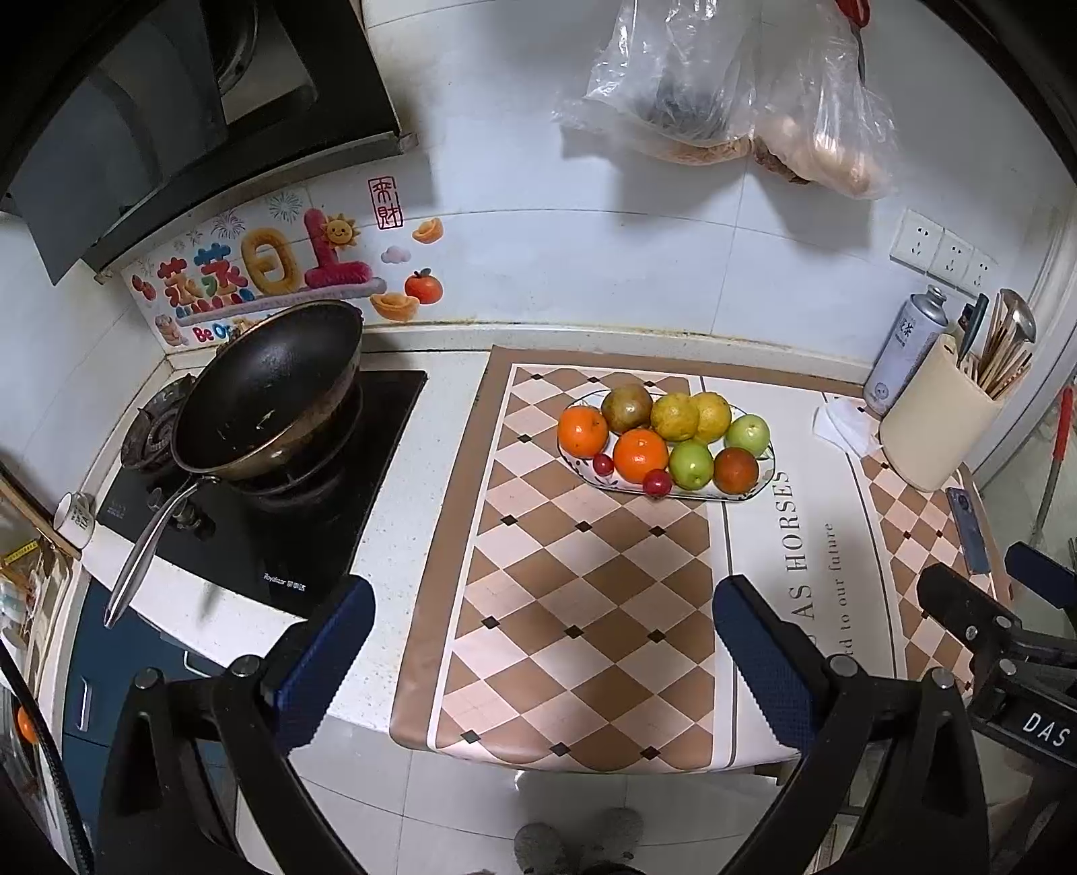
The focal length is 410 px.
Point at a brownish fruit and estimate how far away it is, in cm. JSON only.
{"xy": [627, 407], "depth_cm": 47.8}
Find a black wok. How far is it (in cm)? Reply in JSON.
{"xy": [268, 390], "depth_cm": 53.0}
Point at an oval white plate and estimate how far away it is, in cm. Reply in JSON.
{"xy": [756, 489], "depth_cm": 44.0}
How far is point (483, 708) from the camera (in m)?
0.34
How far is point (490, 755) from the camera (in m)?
0.31
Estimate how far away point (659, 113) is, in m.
0.26
